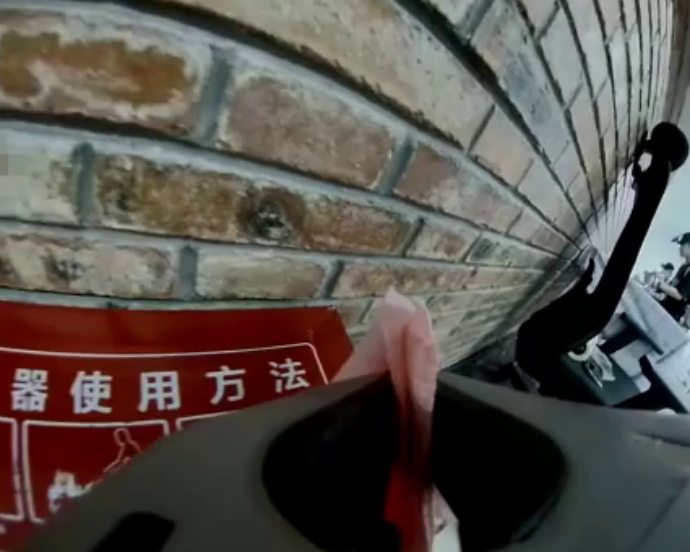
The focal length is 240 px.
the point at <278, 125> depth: 121 millimeters
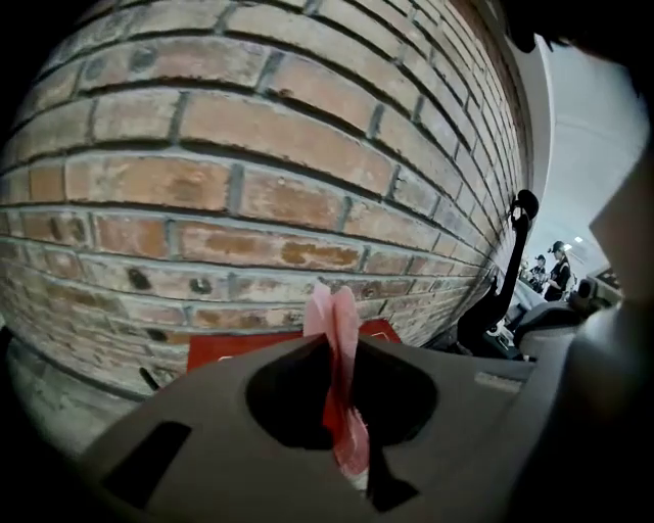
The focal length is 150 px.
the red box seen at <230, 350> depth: 162 millimeters
